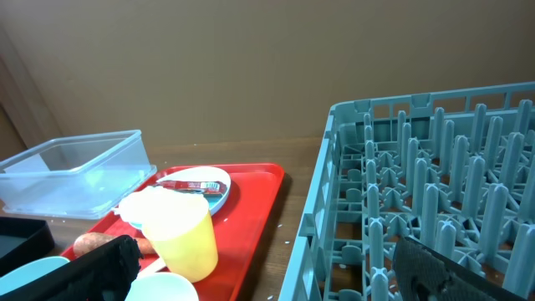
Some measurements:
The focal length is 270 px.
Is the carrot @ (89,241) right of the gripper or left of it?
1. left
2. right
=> 1.
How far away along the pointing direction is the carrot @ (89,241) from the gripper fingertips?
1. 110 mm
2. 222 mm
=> 2.
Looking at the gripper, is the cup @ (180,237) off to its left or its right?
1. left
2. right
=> 1.
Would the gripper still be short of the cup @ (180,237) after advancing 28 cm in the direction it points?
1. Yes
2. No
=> 2.
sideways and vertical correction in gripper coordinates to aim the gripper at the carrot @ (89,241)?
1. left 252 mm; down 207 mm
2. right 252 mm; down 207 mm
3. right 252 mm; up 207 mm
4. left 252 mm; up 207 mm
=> 1.
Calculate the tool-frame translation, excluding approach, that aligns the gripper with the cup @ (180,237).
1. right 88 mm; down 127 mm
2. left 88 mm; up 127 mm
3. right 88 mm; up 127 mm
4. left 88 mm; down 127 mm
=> 4.
